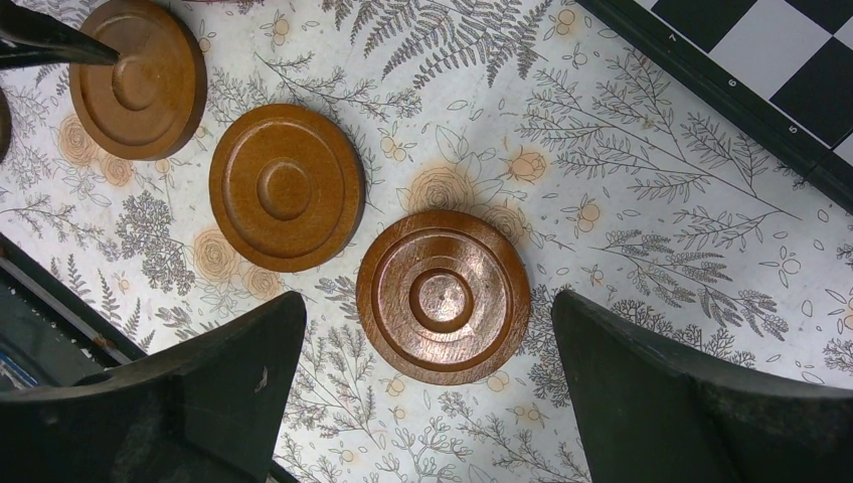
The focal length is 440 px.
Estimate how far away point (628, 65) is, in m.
0.235
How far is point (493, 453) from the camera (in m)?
0.283
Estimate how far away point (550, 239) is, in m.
0.257
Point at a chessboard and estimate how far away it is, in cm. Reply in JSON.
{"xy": [756, 52], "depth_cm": 20.3}
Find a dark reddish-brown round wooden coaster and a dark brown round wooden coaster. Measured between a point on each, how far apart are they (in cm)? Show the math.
Dark reddish-brown round wooden coaster: pixel (443, 289), depth ≈ 27.1 cm
Dark brown round wooden coaster: pixel (286, 166), depth ≈ 28.5 cm
Difference across the image ≈ 12.9 cm
Depth difference = 28.5 - 27.1 = 1.4 cm
Total distance = sqrt(difference across the image^2 + depth difference^2) = sqrt(12.9^2 + 1.4^2) = 13.0 cm
